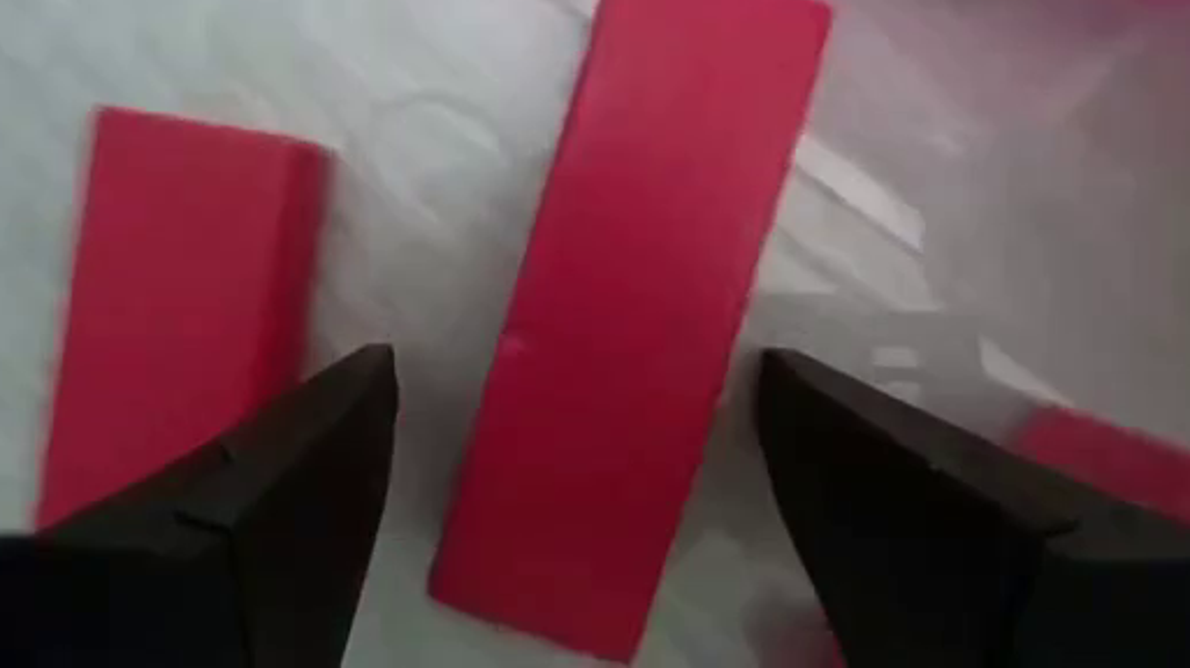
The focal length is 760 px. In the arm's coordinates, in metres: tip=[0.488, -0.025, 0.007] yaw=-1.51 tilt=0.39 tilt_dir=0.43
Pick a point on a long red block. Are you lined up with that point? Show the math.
Long red block: pixel (639, 286)
Where the gripper would land: (588, 380)
Offset right in the picture ~ 0.007 m
Offset up in the picture ~ 0.014 m
Picture right, in the arm's axes = (cos(yaw), sin(yaw)) = (cos(-1.51), sin(-1.51)) = (0.061, -0.998)
Picture up, in the arm's axes = (-sin(yaw), cos(yaw)) = (0.998, 0.061)
Move = offset right * picture right + offset up * picture up = 0.007 * (0.061, -0.998) + 0.014 * (0.998, 0.061) = (0.014, -0.006) m
Goal = tip + move = (0.488, -0.025) + (0.014, -0.006) = (0.502, -0.031) m
Distance to move = sqrt(0.014**2 + (-0.006)**2) = 0.015 m
Lined up (within 0.02 m)? 0.015 < 0.02, so yes
